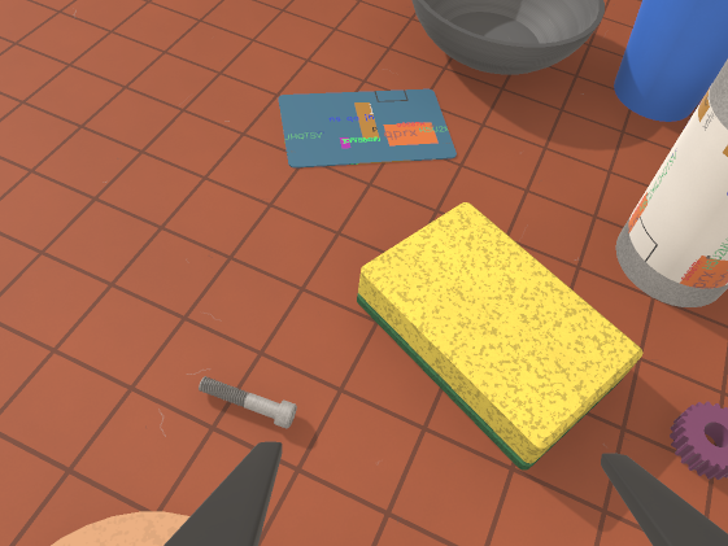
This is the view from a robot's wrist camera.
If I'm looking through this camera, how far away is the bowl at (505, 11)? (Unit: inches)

16.5 inches

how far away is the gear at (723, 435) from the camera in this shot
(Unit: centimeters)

25.8 centimeters

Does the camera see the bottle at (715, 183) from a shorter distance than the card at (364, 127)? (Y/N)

Y

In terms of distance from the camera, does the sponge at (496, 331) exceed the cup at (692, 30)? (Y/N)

N

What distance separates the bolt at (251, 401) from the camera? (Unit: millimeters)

248 millimeters

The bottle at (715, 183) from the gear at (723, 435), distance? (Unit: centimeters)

9.6 centimeters

